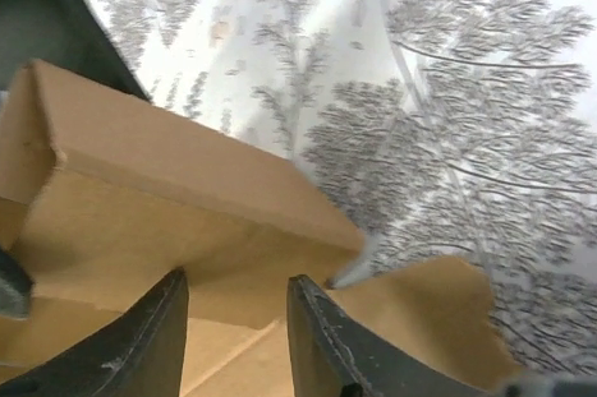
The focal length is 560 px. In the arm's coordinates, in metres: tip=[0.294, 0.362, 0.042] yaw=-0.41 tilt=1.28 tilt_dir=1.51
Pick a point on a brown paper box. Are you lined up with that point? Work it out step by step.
Brown paper box: pixel (119, 195)
Going straight down, the gripper lands at: (250, 287)
Error right in the image ≈ 0.007 m, after correcting for the viewing angle (in raw pixels, the point is left of the landing spot)
Error up in the image ≈ 0.017 m
Image right, in the arm's axes = (cos(yaw), sin(yaw)) = (cos(-0.41), sin(-0.41)) = (0.917, -0.399)
Image up, in the arm's axes = (-sin(yaw), cos(yaw)) = (0.399, 0.917)
Move = error right · image right + error up · image up = 0.007 · (0.917, -0.399) + 0.017 · (0.399, 0.917) = (0.013, 0.013) m
Target = tip + move = (0.294, 0.362) + (0.013, 0.013) = (0.307, 0.375) m
Length of the move = √(0.013² + 0.013²) = 0.018 m
Lined up (within 0.02 m)? 0.018 < 0.02, so yes
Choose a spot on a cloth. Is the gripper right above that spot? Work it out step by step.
Cloth: pixel (499, 61)
Going straight down, the gripper lands at: (250, 287)
Error right in the image ≈ 0.061 m
Error up in the image ≈ 0.055 m
Image right, in the arm's axes = (cos(yaw), sin(yaw)) = (cos(-0.41), sin(-0.41)) = (0.917, -0.399)
Image up, in the arm's axes = (-sin(yaw), cos(yaw)) = (0.399, 0.917)
Move = error right · image right + error up · image up = 0.061 · (0.917, -0.399) + 0.055 · (0.399, 0.917) = (0.078, 0.026) m
Target = tip + move = (0.294, 0.362) + (0.078, 0.026) = (0.372, 0.388) m
Length of the move = √(0.078² + 0.026²) = 0.082 m
Lined up (within 0.02 m)? 0.082 ≥ 0.02, so no
